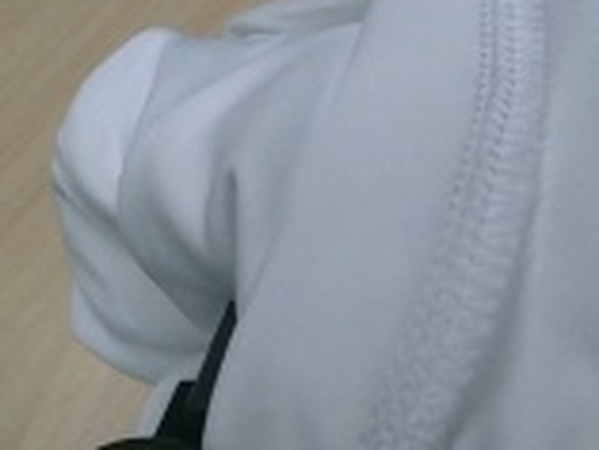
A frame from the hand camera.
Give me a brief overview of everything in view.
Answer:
A pale, light grey or white piece of fabric fills most of the view, with folds on the left and a line of stitching running down the right. A dark object, probably part of the gripper, shows at the bottom edge. Behind it is a light brown surface that looks like wood.
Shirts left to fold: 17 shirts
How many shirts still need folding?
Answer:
There are 17 shirts left to fold.
Let me know the depth of point (490, 78). In cm, please. A rough figure will do.
Answer:
About 8 centimetres from the camera.
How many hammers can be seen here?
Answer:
None
Identify whichever of point (40, 230) and point (471, 32) lies farther from the camera.
Answer:
I think point (40, 230).
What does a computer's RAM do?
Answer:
RAM temporarily holds the data and programs that a computer is currently using.
Which is nearer to us in this shot, point (455, 78) or point (62, 314)?
Answer:
Point (455, 78) sits closer.
please estimate depth for the white stitched-hem garment at (509, 314)
In cm, please. A rough figure will do.
Answer:
I'd say 7 centimetres.
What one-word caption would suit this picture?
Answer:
Fabric
